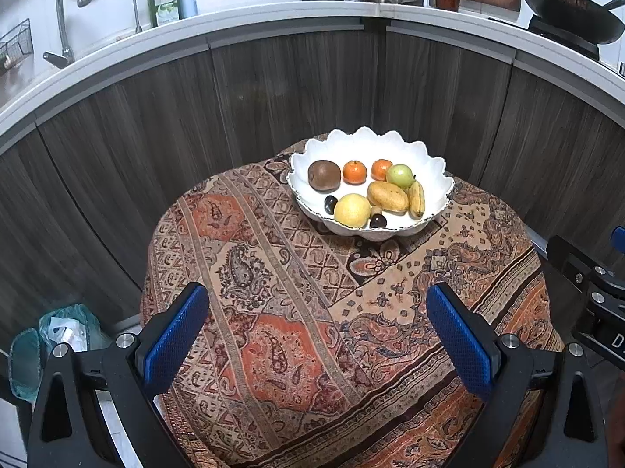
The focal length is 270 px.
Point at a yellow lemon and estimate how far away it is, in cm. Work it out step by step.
Position in the image: (351, 211)
Edges: (335, 205), (370, 216)
Apparent size = sqrt((370 - 335)**2 + (216 - 205)**2) = 37 px
Actual size ~ 5.6 cm
Distance from the camera = focal length * actual size / apparent size = 270 * 5.6 / 37 = 40.9 cm
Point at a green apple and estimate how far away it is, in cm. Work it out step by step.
Position in the image: (399, 176)
Edges: (388, 169), (413, 181)
Apparent size = sqrt((413 - 388)**2 + (181 - 169)**2) = 28 px
Actual size ~ 5.0 cm
Distance from the camera = focal length * actual size / apparent size = 270 * 5.0 / 28 = 48.2 cm
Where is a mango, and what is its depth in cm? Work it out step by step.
Position in the image: (386, 196)
Edges: (367, 189), (408, 204)
Apparent size = sqrt((408 - 367)**2 + (204 - 189)**2) = 44 px
Actual size ~ 7.5 cm
Distance from the camera = focal length * actual size / apparent size = 270 * 7.5 / 44 = 46.0 cm
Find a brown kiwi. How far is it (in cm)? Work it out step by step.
Position in the image: (324, 176)
Edges: (308, 176), (341, 176)
Apparent size = 341 - 308 = 33 px
Actual size ~ 5.9 cm
Distance from the camera = focal length * actual size / apparent size = 270 * 5.9 / 33 = 48.3 cm
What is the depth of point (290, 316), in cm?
32.3
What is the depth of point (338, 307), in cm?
33.3
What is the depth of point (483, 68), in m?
0.42
